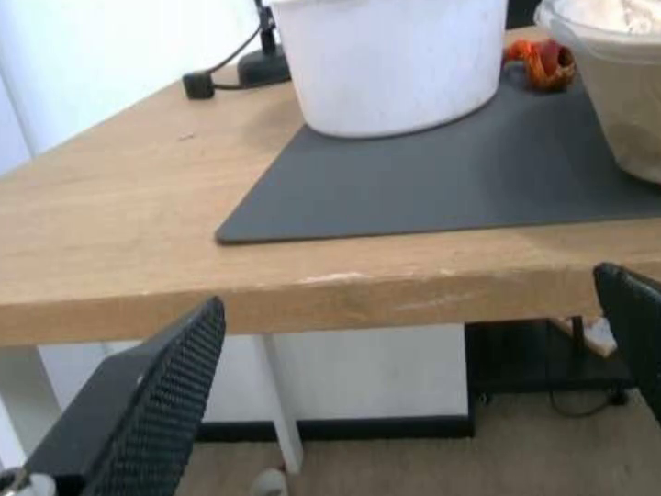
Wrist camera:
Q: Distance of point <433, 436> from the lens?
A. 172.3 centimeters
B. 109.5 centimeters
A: B
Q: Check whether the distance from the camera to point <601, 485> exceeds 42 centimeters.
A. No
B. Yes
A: B
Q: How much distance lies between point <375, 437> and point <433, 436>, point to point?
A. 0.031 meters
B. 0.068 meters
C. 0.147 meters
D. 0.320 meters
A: C
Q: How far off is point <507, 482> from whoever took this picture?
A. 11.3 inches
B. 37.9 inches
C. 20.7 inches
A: B
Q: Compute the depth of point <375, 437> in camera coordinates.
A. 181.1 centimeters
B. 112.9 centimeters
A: B
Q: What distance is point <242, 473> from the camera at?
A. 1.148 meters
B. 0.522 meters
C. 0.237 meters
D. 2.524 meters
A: A
